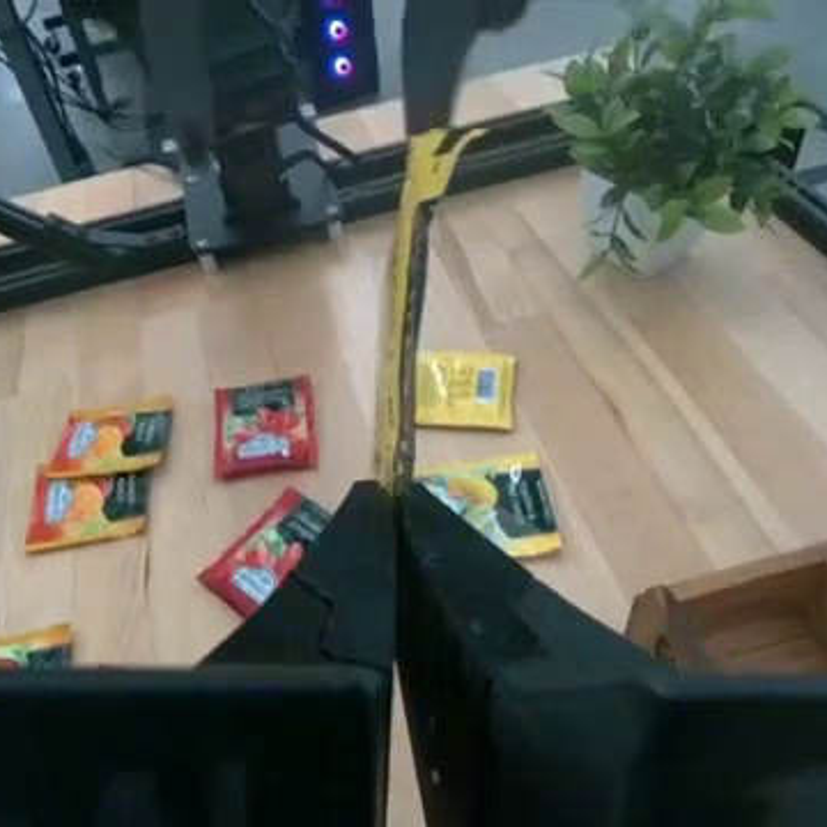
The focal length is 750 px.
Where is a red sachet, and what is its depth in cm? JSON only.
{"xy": [265, 412], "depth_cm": 48.4}
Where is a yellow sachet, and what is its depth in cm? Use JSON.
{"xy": [465, 380], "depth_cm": 47.6}
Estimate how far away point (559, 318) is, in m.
0.505
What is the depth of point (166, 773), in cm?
3.5
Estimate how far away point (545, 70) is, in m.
0.728
